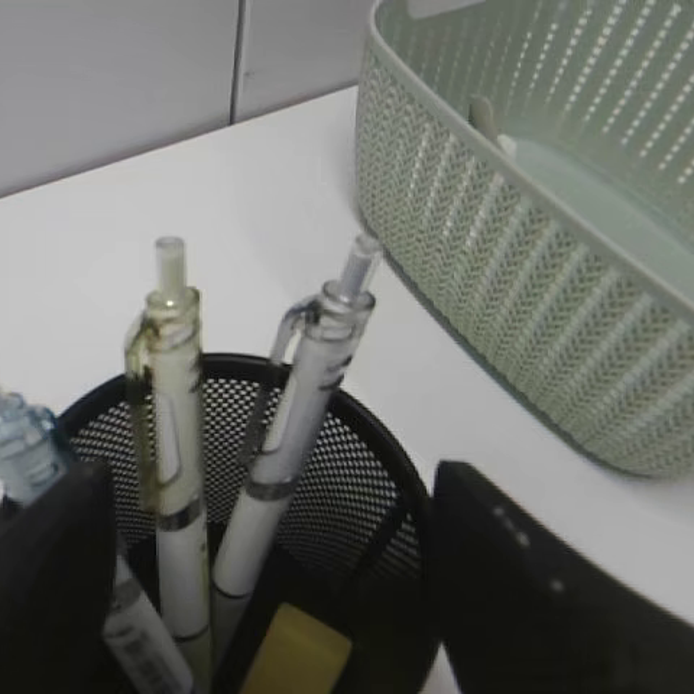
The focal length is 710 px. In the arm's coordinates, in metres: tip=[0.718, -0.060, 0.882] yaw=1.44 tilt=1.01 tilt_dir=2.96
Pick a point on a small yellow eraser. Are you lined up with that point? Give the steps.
Small yellow eraser: at (304, 639)
Where the gripper would land if lowered straight down: (241, 625)
Error right in the image ~ 0.016 m
Error up in the image ~ 0.000 m
Image right, in the arm's axes = (cos(yaw), sin(yaw)) = (cos(1.44), sin(1.44)) = (0.130, 0.991)
Image up, in the arm's axes = (-sin(yaw), cos(yaw)) = (-0.991, 0.130)
Move = error right * image right + error up * image up = 0.016 * (0.130, 0.991) + 0.000 * (-0.991, 0.130) = (0.002, 0.016) m
New position = tip + move = (0.718, -0.060) + (0.002, 0.016) = (0.720, -0.044) m
Distance to move = sqrt(0.002**2 + 0.016**2) = 0.016 m
Lined up (within 0.02 m)? 0.016 < 0.02, so yes
